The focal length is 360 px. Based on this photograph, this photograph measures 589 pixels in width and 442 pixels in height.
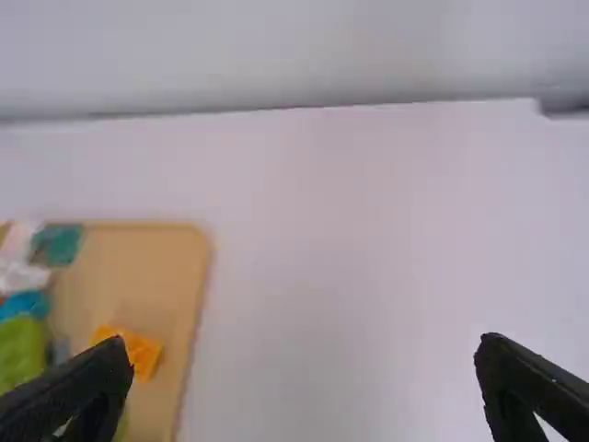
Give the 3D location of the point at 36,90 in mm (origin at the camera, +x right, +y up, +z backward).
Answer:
(-350, 176, -468)

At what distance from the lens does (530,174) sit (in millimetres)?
343

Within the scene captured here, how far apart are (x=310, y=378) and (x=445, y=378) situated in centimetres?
10.7

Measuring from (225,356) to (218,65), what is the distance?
31.3 centimetres

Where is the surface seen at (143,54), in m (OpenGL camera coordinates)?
(-0.180, 0.192, -0.403)

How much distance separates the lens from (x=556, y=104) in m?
0.376

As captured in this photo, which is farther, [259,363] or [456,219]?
[456,219]

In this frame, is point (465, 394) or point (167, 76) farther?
point (167, 76)

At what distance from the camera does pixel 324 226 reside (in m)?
0.351

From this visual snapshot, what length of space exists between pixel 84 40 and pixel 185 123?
134mm

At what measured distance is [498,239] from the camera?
1.049 feet

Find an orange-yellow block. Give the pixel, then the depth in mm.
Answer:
[133,349], 300 mm

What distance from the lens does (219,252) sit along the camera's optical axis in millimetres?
356

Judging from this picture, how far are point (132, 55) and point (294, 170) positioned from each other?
231 mm

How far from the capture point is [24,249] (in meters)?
0.366

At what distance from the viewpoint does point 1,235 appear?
39.1cm

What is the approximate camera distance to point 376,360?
0.292 m

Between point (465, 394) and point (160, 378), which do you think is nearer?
point (465, 394)
